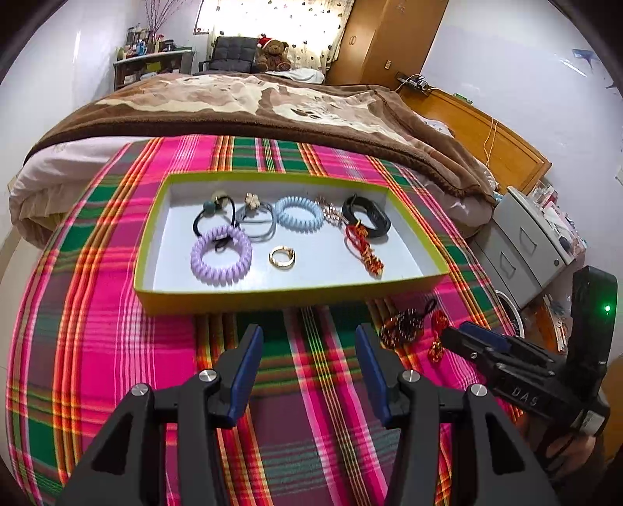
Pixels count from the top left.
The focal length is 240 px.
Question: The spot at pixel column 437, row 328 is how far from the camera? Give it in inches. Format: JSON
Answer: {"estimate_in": 8.3}

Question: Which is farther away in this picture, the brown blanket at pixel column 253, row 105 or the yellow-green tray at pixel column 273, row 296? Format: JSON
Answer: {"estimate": "brown blanket"}

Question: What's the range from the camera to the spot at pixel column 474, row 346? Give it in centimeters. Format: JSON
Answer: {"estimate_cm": 14.5}

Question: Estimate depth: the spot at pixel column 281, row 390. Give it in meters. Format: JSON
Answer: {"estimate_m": 0.145}

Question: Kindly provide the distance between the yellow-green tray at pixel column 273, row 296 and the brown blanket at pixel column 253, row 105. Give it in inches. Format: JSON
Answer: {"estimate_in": 33.3}

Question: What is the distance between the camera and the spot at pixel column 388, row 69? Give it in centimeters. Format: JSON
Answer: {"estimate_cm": 142.1}

